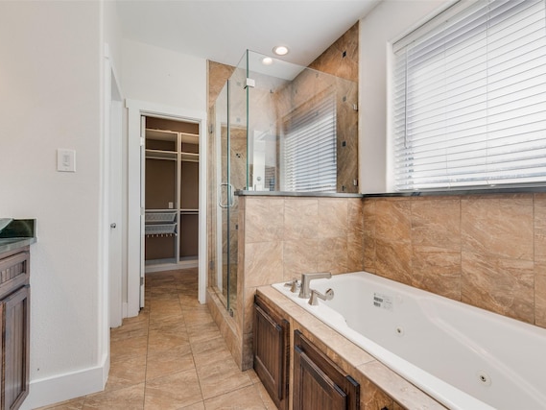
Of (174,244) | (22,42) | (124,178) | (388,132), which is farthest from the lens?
(174,244)

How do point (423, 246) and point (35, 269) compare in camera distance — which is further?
point (423, 246)

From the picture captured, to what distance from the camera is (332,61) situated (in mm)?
2691

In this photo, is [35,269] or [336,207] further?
[336,207]

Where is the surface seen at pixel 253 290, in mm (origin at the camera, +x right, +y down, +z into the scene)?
(-134, 589, 1716)

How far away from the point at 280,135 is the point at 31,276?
7.34 feet

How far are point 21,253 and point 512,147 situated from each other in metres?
2.63

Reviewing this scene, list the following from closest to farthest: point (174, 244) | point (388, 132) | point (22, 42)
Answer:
point (22, 42), point (388, 132), point (174, 244)

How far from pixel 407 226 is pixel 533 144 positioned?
31.0 inches

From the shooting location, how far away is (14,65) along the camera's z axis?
132 cm

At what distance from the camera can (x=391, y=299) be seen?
1.70 metres

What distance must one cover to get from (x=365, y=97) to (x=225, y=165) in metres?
1.43

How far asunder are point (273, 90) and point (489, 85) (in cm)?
170

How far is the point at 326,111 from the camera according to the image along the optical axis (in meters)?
2.56

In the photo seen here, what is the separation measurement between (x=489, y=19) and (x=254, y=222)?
1825 millimetres

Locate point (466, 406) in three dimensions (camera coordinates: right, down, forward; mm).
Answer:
(538, 560, 701)

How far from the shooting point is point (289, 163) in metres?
2.61

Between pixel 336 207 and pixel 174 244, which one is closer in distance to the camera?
pixel 336 207

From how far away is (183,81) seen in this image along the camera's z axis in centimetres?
282

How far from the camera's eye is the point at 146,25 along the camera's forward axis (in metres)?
2.36

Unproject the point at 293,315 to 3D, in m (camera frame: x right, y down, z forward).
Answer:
(0.10, 0.57, 1.29)

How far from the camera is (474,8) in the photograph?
150cm

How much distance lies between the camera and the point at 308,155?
8.70ft
